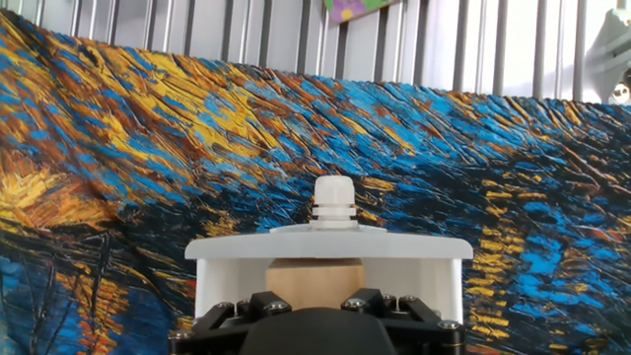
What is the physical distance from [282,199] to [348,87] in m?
0.135

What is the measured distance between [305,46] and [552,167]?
0.923ft

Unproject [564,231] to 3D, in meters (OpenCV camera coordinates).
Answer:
(0.247, 0.048, 0.449)

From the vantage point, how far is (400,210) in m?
0.454

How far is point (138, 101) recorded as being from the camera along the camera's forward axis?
464 mm

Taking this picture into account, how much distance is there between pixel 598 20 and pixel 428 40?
178 mm

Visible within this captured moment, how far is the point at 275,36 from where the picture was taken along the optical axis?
0.468m

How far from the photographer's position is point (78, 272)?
17.86 inches

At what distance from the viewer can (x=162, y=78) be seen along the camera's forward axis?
0.466 metres

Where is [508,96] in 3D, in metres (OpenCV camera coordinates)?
(0.195, -0.090, 0.460)

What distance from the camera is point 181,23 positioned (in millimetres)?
471

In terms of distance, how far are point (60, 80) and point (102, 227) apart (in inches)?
6.22

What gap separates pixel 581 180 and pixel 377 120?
214 millimetres

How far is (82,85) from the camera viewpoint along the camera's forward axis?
46.6 cm

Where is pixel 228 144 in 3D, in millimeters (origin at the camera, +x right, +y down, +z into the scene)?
(-94, -40, 461)

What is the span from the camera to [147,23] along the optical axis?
472 mm

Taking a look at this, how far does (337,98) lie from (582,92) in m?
0.251

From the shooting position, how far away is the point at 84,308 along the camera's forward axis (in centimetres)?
45.1
